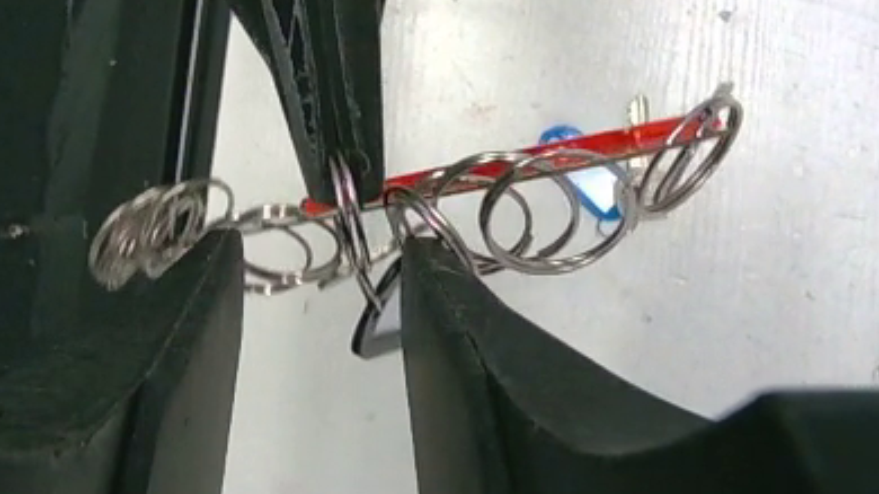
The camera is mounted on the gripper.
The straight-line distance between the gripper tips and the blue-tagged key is twenty-six centimetres.
